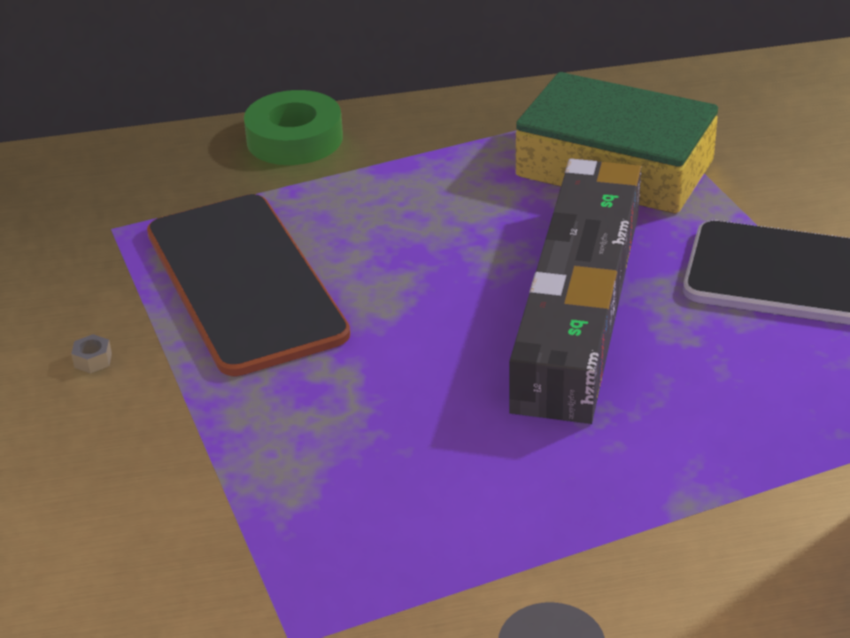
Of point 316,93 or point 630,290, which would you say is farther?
point 316,93

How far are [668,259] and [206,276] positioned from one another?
10.73 inches

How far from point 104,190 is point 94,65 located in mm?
281

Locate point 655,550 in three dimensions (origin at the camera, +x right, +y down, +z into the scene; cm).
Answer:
(10.9, 11.0, 73.9)

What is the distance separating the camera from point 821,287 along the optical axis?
0.88 m

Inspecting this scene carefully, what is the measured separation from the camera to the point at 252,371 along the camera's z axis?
85.0 centimetres

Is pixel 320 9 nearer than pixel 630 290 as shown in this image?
No

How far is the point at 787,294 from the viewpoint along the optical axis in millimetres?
877

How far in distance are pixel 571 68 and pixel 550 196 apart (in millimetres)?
382

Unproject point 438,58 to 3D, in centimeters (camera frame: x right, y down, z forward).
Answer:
(1.1, -21.7, 130.2)

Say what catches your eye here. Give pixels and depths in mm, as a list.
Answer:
- box (575,293): 837 mm
- sponge (618,136): 955 mm

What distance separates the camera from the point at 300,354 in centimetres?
85.7

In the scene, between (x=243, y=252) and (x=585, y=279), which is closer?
(x=585, y=279)

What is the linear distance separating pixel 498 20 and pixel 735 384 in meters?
0.55

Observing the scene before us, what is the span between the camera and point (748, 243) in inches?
36.12

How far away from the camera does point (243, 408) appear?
0.83 m

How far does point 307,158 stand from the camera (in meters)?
1.02

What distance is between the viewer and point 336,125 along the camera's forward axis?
1022 millimetres
